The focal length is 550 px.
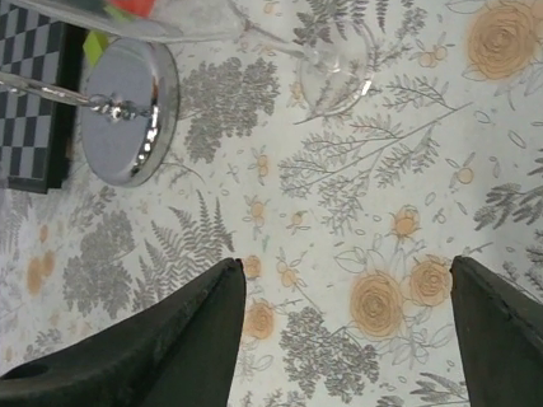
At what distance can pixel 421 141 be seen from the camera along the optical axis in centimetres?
32.0

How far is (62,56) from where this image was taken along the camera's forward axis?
63.6cm

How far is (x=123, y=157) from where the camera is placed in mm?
531

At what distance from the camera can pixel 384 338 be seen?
32.9 centimetres

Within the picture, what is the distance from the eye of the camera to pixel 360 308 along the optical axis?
34.4 centimetres

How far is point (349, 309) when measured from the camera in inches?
13.80

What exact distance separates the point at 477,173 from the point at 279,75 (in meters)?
0.18

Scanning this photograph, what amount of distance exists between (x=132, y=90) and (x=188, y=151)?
0.09m

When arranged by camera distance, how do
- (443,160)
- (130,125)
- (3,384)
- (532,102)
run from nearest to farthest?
(3,384), (532,102), (443,160), (130,125)

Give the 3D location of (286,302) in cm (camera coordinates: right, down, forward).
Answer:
(1.2, 7.0, 39.2)

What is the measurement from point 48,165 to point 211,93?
0.841 feet

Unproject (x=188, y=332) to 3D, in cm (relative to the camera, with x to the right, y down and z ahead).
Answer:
(-1.4, 2.3, 10.2)

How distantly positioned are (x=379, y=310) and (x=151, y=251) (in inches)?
10.09

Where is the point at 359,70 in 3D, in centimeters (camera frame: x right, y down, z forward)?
(5.8, -8.8, 35.9)

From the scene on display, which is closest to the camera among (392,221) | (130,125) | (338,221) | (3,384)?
(3,384)

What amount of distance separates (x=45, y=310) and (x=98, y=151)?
225 mm

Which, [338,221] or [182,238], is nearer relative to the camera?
[338,221]

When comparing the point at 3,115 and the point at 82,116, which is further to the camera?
the point at 3,115

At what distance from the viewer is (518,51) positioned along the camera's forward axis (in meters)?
0.28

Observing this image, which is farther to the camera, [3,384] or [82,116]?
[82,116]

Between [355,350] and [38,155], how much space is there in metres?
0.46

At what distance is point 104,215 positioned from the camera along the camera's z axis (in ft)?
1.94

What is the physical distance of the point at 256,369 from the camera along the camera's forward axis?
1.341ft
